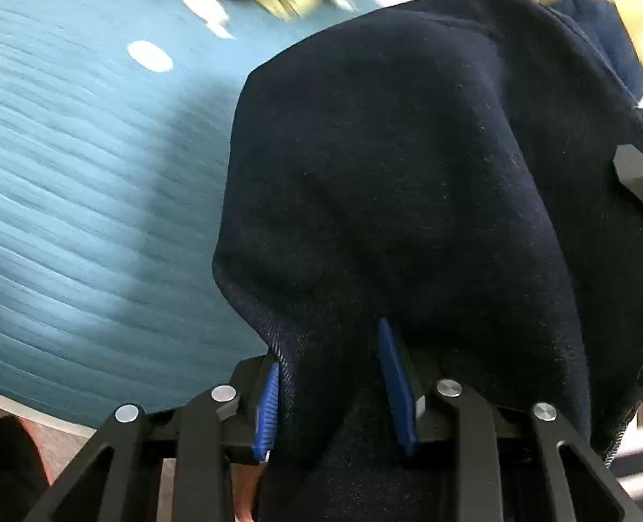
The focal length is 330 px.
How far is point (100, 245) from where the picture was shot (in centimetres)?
17.9

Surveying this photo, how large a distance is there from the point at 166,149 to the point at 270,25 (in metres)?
0.312

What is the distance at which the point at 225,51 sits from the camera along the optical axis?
317 mm

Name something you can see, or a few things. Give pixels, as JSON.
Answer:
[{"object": "teal bedspread", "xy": [42, 202]}, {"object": "dark denim jeans", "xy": [441, 182]}]

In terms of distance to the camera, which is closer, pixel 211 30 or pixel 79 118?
pixel 79 118

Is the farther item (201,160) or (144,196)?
(201,160)

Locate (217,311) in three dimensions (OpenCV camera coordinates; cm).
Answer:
(-7.3, 3.6, 21.9)

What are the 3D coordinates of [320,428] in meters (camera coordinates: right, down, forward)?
(-0.001, 0.057, 0.100)

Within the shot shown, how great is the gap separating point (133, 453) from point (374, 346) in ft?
0.269

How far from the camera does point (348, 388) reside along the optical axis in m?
0.106

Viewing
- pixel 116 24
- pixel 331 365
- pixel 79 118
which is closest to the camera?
pixel 331 365

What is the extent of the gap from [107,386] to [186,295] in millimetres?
84

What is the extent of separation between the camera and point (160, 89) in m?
0.245

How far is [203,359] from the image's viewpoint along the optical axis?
0.200 meters

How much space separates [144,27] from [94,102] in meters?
0.136

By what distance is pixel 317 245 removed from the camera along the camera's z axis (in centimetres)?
12.9

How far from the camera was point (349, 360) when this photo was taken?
4.32 inches

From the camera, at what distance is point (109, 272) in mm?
178
